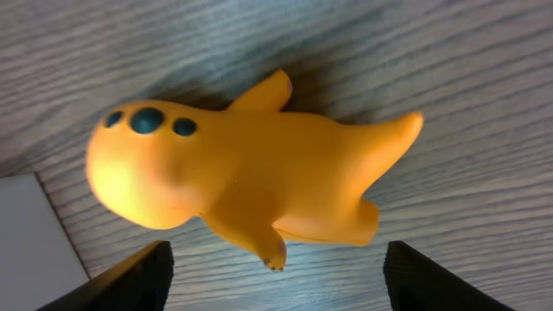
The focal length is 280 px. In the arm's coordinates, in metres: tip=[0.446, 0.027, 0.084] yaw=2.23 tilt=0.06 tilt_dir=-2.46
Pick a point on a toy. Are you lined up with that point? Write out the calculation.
Toy: pixel (268, 171)
Going straight down, the gripper lands at: (273, 253)
Error right in the image: about -0.002 m
Error up in the image: about 0.018 m
Image right, in the arm's axes = (cos(yaw), sin(yaw)) = (cos(2.23), sin(2.23)) = (-0.612, 0.790)
Image up, in the arm's axes = (-sin(yaw), cos(yaw)) = (-0.790, -0.612)
Move = error right * image right + error up * image up = -0.002 * (-0.612, 0.790) + 0.018 * (-0.790, -0.612) = (-0.013, -0.013) m
New position = tip + move = (0.446, 0.027) + (-0.013, -0.013) = (0.433, 0.014) m
Length of the move = sqrt((-0.013)^2 + (-0.013)^2) = 0.018 m
Lined up (within 0.02 m)? 0.018 < 0.02, so yes
